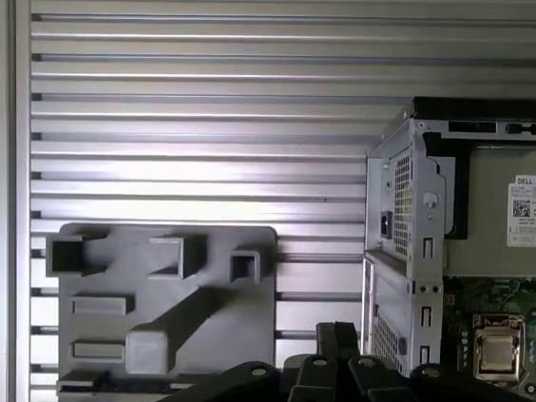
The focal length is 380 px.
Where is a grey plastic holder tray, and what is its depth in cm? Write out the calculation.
Location: (157, 279)
Endpoints: (59, 327), (273, 327)
Span in the image = 273 - 59 = 214 px
Physical span ≈ 21.5 cm
Distance from the camera = focal length × physical span / span in the image = 380 × 21.5 / 214 = 38.2 cm
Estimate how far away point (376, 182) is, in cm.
36.5
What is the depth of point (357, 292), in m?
0.378
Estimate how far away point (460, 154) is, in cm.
20.9
